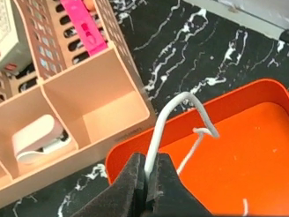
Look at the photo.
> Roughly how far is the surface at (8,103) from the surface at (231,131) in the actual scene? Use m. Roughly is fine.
0.23
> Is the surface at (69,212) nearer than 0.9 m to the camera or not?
Yes.
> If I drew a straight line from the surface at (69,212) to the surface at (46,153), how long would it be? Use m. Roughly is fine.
0.07
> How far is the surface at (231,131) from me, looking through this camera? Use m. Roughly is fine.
0.39
